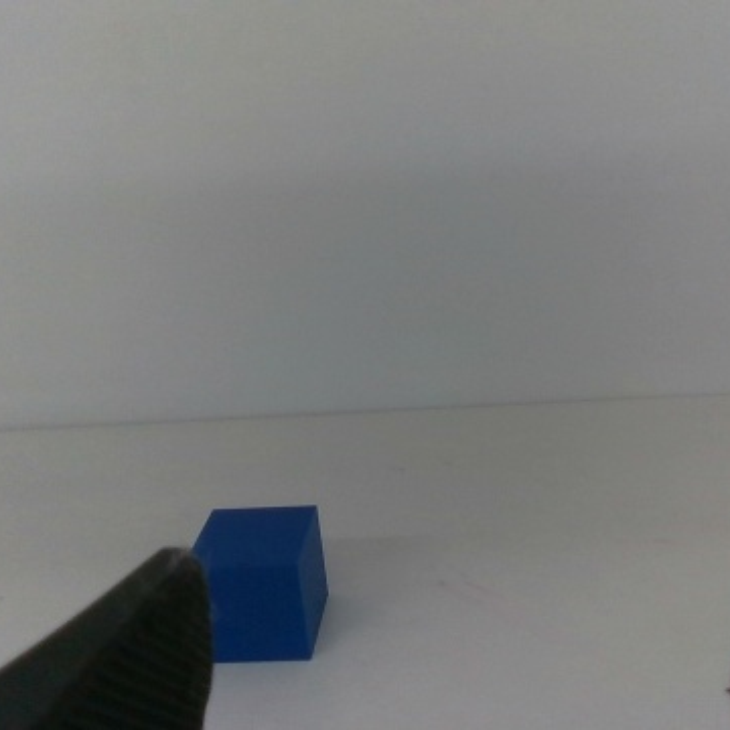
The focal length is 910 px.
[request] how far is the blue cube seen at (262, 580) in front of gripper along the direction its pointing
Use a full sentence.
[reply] Depth-wise, along the approach, the blue cube seen at (262, 580) lies in front of the fingers by 0.236m.
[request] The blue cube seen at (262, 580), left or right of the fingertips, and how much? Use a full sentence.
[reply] Seen from the wrist camera, the blue cube seen at (262, 580) is offset from the fingertips by 0.076m to the left.
